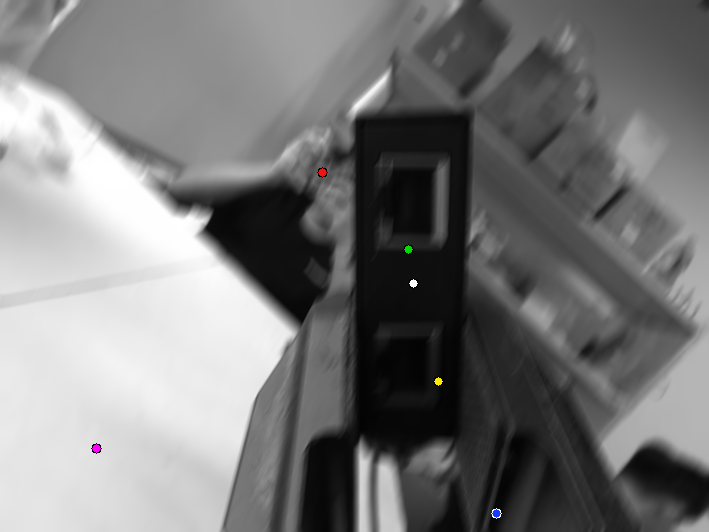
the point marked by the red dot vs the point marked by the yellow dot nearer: the point marked by the yellow dot
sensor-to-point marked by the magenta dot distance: 23.8 cm
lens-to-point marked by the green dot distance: 7.7 cm
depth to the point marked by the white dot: 7.8 cm
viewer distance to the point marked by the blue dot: 6.4 cm
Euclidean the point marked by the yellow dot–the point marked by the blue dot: 2.2 cm
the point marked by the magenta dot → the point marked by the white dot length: 24.1 cm
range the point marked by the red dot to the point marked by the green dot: 75.0 cm
